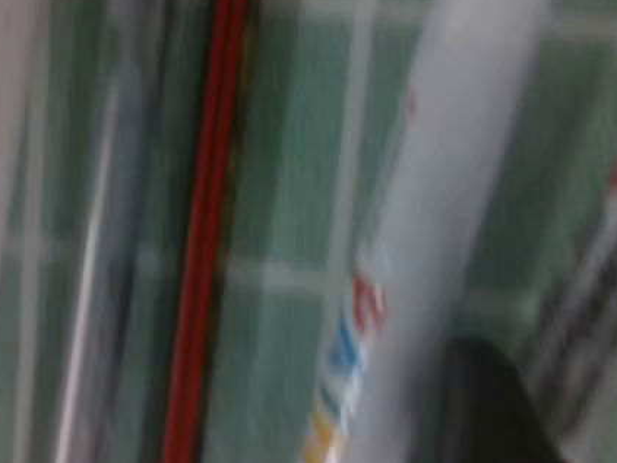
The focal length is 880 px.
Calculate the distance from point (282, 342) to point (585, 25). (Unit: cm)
About 6.7 cm.
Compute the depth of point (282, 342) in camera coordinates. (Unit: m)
Depth: 0.144 m.
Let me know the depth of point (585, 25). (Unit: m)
0.135 m from the camera.
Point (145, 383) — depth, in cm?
That's 14.7 cm.
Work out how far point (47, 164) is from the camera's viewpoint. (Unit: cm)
It's 14.2 cm away.
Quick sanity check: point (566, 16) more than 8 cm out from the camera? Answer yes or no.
Yes.
